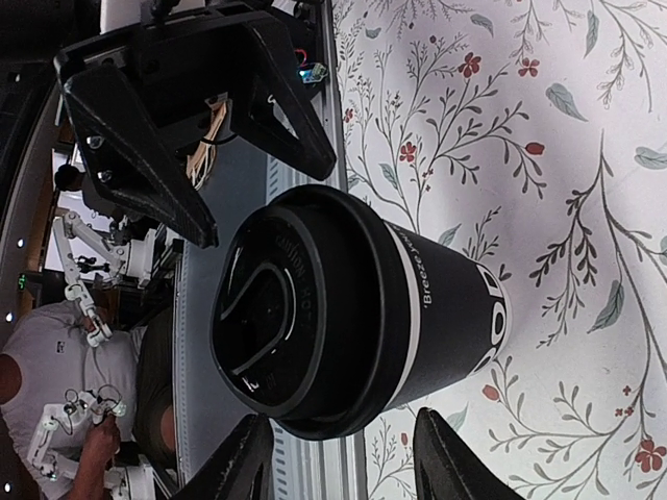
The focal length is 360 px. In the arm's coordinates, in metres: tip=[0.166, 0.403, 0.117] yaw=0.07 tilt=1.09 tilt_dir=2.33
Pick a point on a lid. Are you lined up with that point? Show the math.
Lid: at (281, 313)
Where the gripper would land if it went straight down: (343, 429)
Error right in the picture ≈ -0.011 m
Error up in the picture ≈ 0.035 m
Picture right, in the arm's axes = (cos(yaw), sin(yaw)) = (cos(0.07), sin(0.07)) = (0.998, 0.070)
Picture up, in the arm's axes = (-sin(yaw), cos(yaw)) = (-0.070, 0.998)
Move = error right × picture right + error up × picture up = -0.011 × (0.998, 0.070) + 0.035 × (-0.070, 0.998) = (-0.013, 0.034) m
Goal = tip + move = (0.166, 0.403) + (-0.013, 0.034) = (0.153, 0.437) m
Length of the move = √((-0.013)² + 0.034²) = 0.036 m
Lined up (within 0.02 m)? 0.036 ≥ 0.02, so no
